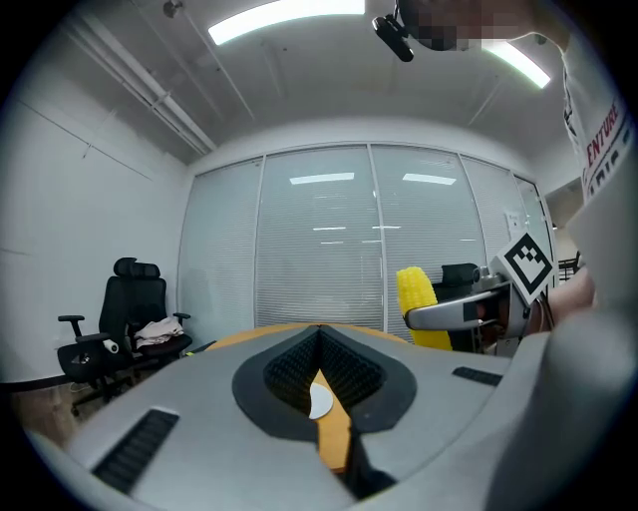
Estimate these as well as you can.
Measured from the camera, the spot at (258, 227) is 131.9 centimetres away.
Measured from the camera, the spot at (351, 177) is 127.1 centimetres away.
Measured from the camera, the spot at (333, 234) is 121.5 centimetres away.
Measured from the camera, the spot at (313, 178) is 132.0 centimetres away.
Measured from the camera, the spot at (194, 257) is 139.7 centimetres away.
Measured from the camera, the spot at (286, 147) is 142.0 centimetres away.
